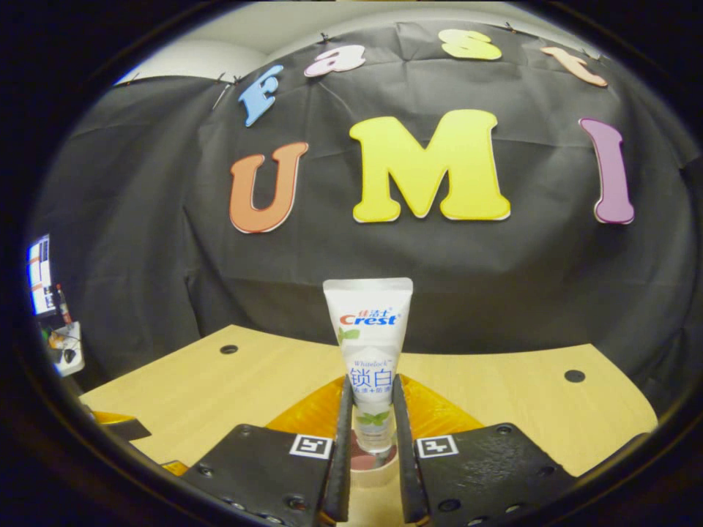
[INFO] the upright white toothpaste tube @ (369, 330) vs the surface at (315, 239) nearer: The upright white toothpaste tube @ (369, 330)
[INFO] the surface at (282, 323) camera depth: 671 millimeters
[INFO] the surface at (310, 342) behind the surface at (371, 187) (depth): 103 millimeters
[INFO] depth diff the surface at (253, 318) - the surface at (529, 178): 351 millimeters
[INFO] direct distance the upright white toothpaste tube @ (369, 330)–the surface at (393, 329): 11 millimeters
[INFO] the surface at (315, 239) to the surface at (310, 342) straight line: 331 millimeters
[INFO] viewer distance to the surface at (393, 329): 102 millimeters
